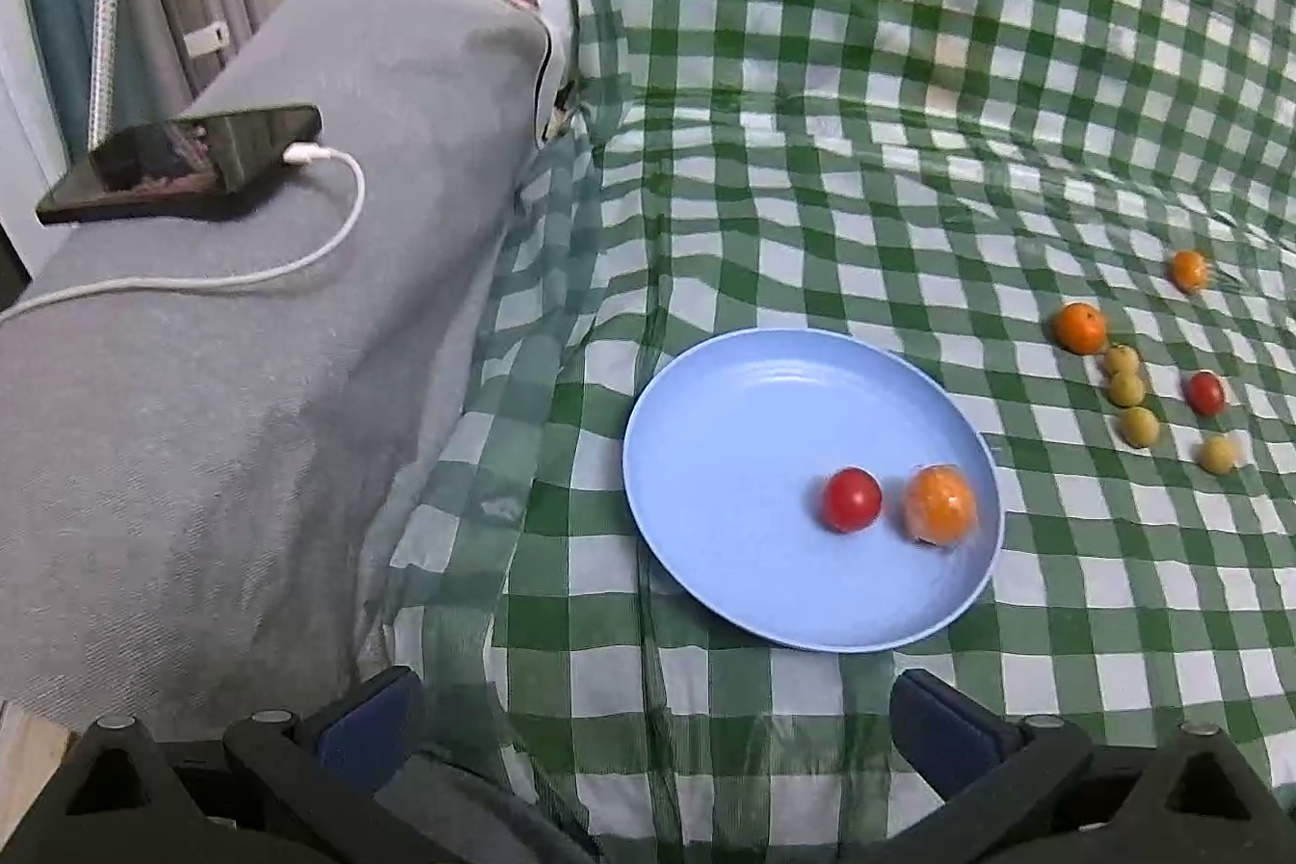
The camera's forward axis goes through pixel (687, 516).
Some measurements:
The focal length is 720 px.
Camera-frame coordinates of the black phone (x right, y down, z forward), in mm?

(-205, -151, 246)

